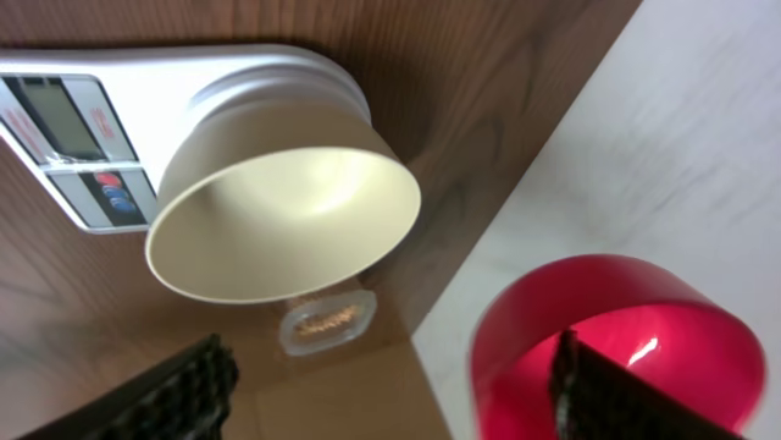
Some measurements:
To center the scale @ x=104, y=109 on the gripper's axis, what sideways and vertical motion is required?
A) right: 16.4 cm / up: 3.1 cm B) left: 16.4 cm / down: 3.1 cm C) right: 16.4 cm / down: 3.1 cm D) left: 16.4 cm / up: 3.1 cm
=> D)
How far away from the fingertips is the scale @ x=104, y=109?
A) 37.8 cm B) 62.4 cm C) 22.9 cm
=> C)
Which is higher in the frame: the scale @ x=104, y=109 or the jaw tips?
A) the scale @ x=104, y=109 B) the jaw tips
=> A)
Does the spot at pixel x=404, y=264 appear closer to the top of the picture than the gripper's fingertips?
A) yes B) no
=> A)
